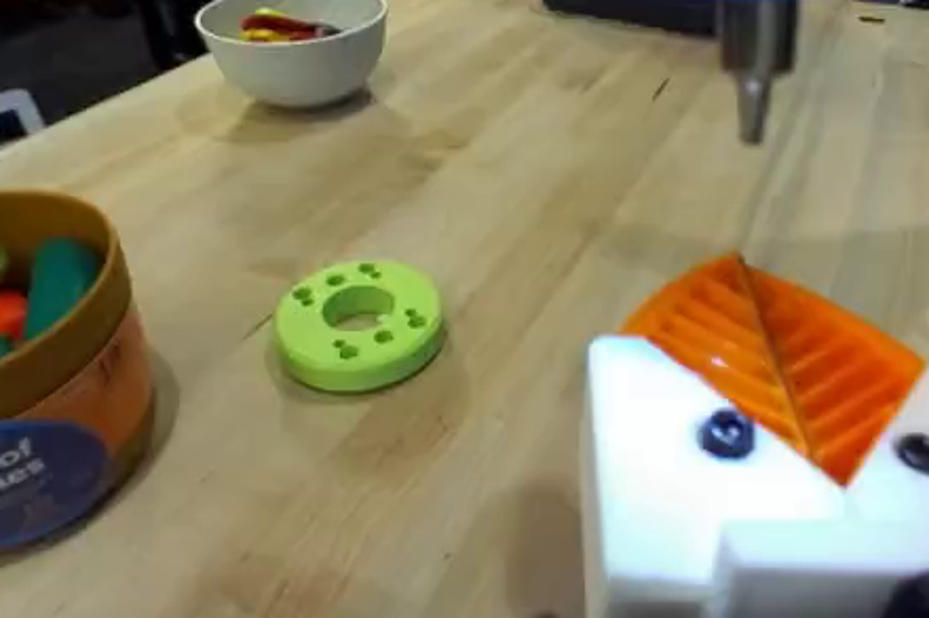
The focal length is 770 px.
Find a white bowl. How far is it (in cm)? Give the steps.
Position in the image: (309, 72)
Edges: (207, 45), (383, 45)
Apparent size = 383 − 207 = 176 px
Physical size ≈ 13.1 cm
Distance from the camera = focal length × physical size ÷ apparent size = 770 × 13.1 ÷ 176 = 57.3 cm
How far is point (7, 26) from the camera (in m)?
3.384
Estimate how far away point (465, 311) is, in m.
0.437
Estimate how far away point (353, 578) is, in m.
0.305
